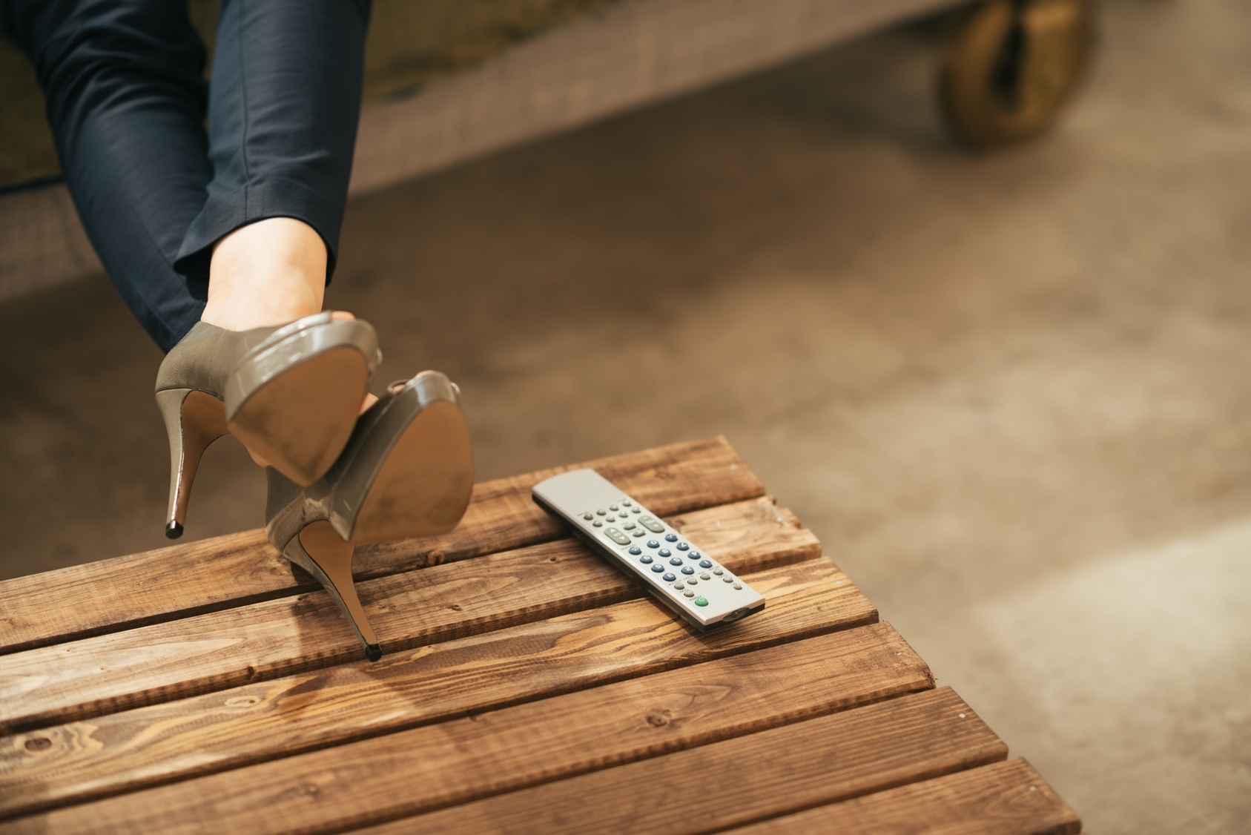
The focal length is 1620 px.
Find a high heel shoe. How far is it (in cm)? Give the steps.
Position in the image: (378, 489)
Edge pixels: (308, 571), (458, 391)
Span in pixels = sqrt((458 - 308)^2 + (571 - 391)^2) = 234 px
Physical span ≈ 15.1 cm
Depth = focal length * physical span / span in pixels = 1620 * 15.1 / 234 = 104.5 cm
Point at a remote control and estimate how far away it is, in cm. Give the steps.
Position in the image: (647, 549)
Edge pixels: (544, 480), (747, 615)
Span in pixels = sqrt((747 - 544)^2 + (615 - 480)^2) = 244 px
Physical span ≈ 18.0 cm
Depth = focal length * physical span / span in pixels = 1620 * 18.0 / 244 = 119.5 cm
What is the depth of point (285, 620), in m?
1.14
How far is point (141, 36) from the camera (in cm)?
136.1
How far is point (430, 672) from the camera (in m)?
1.10
